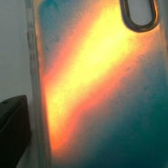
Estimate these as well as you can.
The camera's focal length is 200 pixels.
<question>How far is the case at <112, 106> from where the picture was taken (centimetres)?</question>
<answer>It's roughly 8.5 centimetres from the lens.</answer>
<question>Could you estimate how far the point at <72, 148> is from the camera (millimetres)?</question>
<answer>It's roughly 82 millimetres from the lens.</answer>
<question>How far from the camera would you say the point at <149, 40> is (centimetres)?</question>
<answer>9.4 centimetres, roughly.</answer>
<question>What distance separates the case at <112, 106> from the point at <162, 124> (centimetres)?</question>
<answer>Close to 2.2 centimetres.</answer>
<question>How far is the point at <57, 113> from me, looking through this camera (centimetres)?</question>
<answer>It's about 8.7 centimetres away.</answer>
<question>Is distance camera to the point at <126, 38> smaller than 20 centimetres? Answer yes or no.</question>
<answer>yes</answer>
